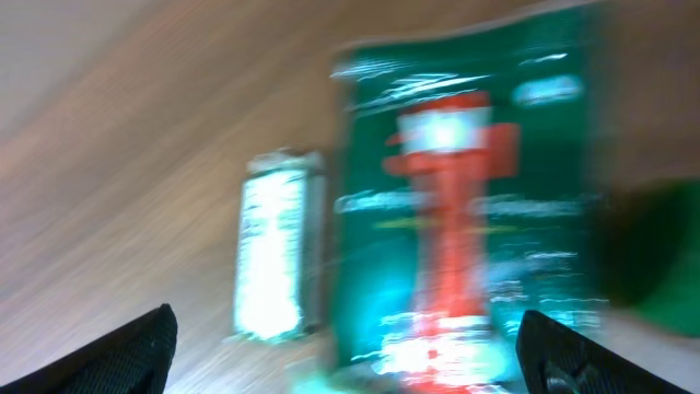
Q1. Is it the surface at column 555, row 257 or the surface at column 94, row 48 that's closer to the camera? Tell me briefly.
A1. Should be the surface at column 555, row 257.

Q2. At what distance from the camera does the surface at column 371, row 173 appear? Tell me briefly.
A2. That's 21.8 cm.

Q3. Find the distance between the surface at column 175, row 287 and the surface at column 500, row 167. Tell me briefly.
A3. About 21.5 cm apart.

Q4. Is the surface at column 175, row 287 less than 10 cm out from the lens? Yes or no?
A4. no

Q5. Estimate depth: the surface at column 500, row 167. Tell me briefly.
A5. The camera is 20.5 cm from the surface at column 500, row 167.

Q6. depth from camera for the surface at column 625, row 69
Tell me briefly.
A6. I'd say 21.4 cm.

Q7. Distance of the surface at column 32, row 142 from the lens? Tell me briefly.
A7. Somewhere near 27.5 cm.

